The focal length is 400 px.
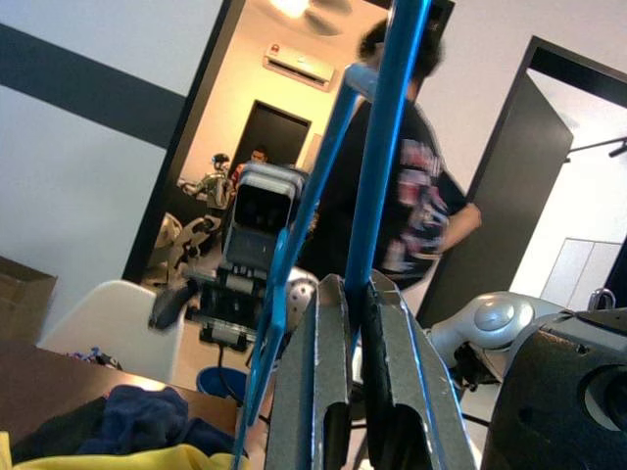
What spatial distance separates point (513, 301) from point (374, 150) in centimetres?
29.7

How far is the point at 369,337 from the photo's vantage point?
84 mm

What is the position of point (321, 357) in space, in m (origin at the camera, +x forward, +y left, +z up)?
(0.074, -0.001, -0.023)

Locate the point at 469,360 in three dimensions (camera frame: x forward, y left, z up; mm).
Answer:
(345, -132, -110)

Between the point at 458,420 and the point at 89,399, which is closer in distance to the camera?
the point at 458,420

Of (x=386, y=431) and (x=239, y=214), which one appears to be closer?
(x=386, y=431)

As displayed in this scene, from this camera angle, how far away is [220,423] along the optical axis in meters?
0.553

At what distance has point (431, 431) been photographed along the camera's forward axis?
0.063m

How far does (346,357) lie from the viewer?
0.075m

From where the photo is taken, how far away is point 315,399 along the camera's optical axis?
0.067 m

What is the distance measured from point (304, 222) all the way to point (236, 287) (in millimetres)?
154

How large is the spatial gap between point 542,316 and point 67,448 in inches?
18.52

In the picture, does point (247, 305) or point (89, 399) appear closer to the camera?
point (247, 305)

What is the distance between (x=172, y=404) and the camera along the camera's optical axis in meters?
0.477

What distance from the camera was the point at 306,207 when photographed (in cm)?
14.6

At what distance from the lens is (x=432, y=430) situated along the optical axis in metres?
0.063

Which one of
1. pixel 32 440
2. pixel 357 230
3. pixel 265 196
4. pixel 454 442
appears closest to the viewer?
pixel 454 442

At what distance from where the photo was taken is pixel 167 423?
1.428ft

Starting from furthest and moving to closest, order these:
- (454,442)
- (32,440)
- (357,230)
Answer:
(32,440) → (357,230) → (454,442)

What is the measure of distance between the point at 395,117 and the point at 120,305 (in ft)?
3.037

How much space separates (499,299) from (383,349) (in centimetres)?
30.2

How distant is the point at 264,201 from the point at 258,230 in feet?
0.070

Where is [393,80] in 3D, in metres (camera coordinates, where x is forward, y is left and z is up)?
(0.075, -0.014, 0.029)
